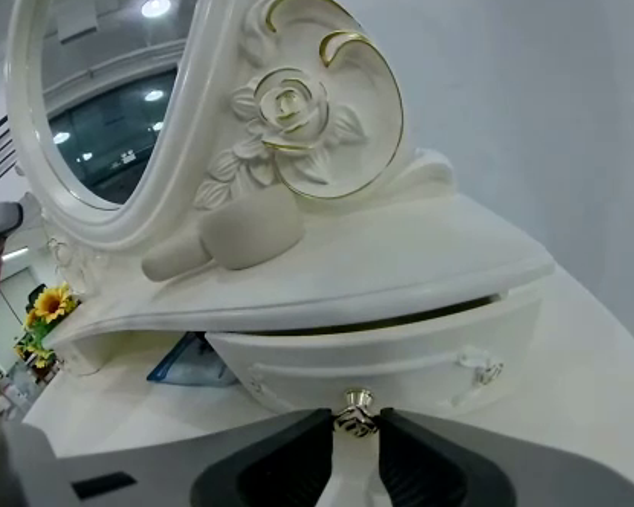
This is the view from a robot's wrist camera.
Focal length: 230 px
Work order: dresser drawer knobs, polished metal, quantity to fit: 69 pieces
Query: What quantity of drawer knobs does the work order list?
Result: The work order lists 69 pieces.
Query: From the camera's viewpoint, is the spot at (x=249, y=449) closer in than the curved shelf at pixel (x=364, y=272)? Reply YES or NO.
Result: YES
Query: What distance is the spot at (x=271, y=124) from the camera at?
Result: 0.176 m
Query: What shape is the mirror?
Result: The mirror looks oval, with a rounded frame.
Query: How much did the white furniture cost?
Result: Can't tell from the photo.
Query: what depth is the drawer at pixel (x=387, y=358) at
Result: 0.093 m
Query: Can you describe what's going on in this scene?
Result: A gripper with dark fingertips is at the knob of a small drawer in an ornate white dressing table. Above the drawer, a pale object with a handle lies on a curved ledge in front of a mirror and a carved rose. Yellow flowers are visible off to the left.
